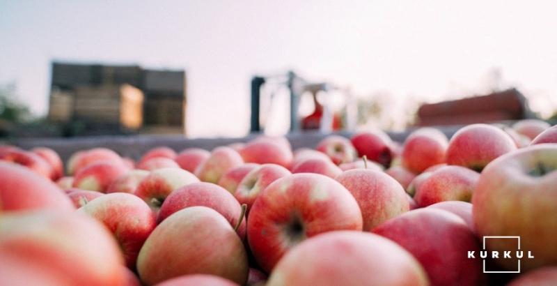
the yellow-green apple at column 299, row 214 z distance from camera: 11.6 in
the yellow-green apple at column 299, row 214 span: 2.8 in
